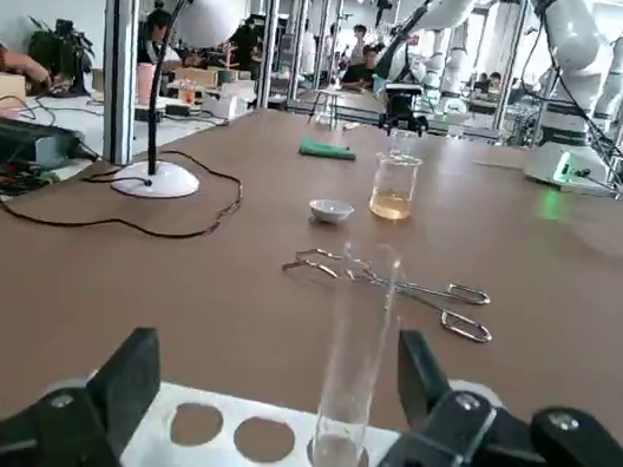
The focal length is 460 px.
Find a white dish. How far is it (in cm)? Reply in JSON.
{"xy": [328, 210], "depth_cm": 70.3}
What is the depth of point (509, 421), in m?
0.100
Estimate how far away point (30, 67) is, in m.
1.521
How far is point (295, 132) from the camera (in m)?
1.513
